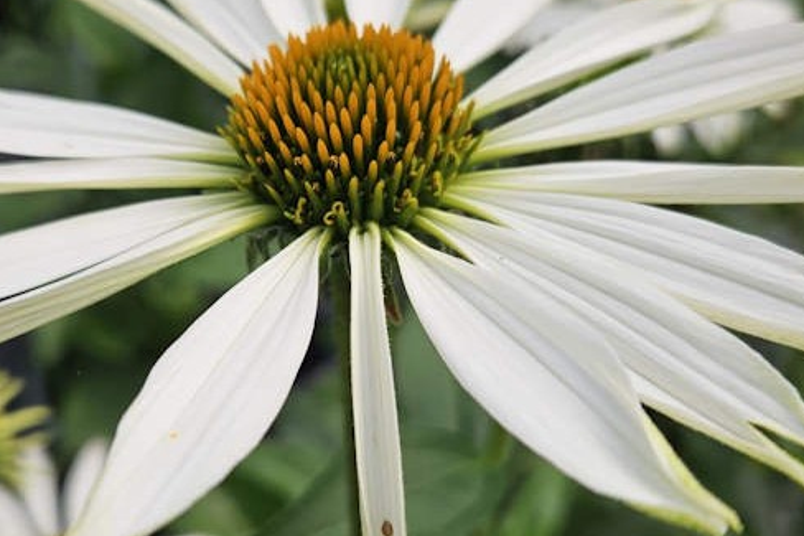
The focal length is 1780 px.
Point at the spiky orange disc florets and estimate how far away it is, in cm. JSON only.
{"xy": [351, 126], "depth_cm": 17.5}
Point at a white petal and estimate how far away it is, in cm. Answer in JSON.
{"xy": [735, 182], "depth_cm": 16.4}
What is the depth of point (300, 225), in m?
0.173
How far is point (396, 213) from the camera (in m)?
0.172
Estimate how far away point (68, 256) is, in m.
0.167
